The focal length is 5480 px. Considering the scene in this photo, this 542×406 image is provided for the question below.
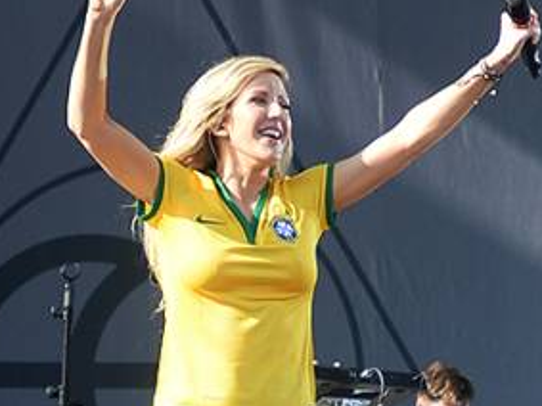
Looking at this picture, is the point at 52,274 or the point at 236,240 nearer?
the point at 236,240

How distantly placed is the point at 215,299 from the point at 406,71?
771 cm

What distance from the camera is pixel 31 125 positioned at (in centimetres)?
1766

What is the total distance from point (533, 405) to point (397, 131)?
24.0ft

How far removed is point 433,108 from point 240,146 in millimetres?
378

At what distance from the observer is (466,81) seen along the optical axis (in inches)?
406

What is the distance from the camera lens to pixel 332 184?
10.5 metres

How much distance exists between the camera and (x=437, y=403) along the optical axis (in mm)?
16749

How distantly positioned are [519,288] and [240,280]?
7710 mm

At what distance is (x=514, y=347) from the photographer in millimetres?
17738

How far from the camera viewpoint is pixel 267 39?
17718mm

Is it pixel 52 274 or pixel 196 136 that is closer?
pixel 196 136

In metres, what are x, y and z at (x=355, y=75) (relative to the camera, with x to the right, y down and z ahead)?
(0.27, -0.41, 17.76)

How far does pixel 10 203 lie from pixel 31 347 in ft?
1.55

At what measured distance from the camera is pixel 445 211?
1779 cm

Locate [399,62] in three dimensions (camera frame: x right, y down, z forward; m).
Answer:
(0.42, -0.46, 17.81)

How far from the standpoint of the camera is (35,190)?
57.9 ft

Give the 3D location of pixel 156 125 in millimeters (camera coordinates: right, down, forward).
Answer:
(-371, -251, 17713)

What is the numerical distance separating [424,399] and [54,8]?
1.91m

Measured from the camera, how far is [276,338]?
10.1 meters
